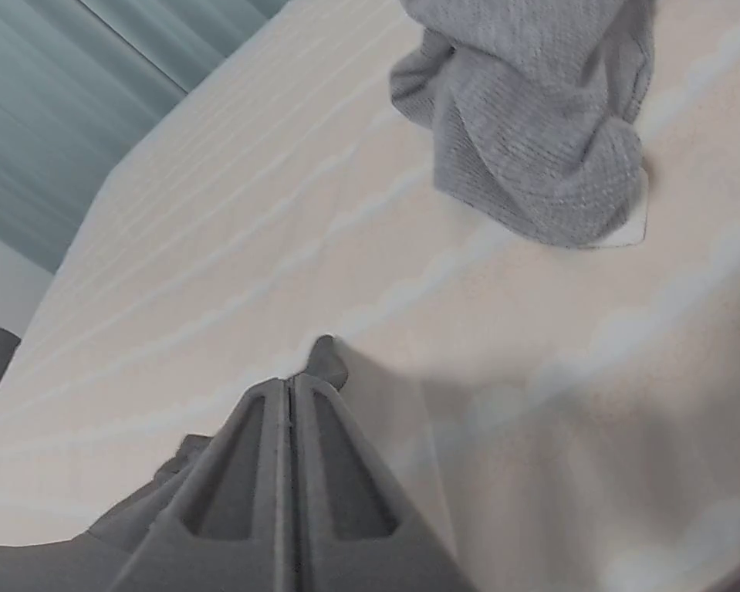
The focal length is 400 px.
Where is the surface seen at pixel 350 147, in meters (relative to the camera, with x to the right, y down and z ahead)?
(-0.013, -0.120, 0.314)

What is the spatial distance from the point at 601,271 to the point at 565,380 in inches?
1.84

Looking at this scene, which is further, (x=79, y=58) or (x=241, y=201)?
(x=79, y=58)

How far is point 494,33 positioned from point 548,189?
6.7 centimetres

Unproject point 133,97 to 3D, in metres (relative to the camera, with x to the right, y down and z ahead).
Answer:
(-0.884, -0.717, 1.198)

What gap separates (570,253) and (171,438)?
280 mm

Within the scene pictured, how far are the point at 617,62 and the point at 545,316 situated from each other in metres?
0.122

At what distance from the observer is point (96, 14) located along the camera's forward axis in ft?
2.996

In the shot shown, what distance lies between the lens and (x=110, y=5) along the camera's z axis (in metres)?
0.904

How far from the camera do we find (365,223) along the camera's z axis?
0.262m

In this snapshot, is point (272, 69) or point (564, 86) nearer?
point (564, 86)

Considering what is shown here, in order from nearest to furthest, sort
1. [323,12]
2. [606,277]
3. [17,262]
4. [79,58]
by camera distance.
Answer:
[606,277]
[323,12]
[79,58]
[17,262]

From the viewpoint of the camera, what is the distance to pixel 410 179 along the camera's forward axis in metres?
0.255

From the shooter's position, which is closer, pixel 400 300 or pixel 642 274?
pixel 642 274

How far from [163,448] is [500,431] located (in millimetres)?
236

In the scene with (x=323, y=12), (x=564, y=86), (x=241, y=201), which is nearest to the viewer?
(x=564, y=86)

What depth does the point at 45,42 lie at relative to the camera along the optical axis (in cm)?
93.5

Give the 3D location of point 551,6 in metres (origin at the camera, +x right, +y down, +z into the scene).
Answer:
(0.083, -0.112, 0.135)

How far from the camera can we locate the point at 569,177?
13.9 cm

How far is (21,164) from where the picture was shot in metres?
1.264

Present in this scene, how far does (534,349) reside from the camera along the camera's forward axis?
169mm

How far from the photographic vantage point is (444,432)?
17.5 centimetres

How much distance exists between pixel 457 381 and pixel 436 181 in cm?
9.7
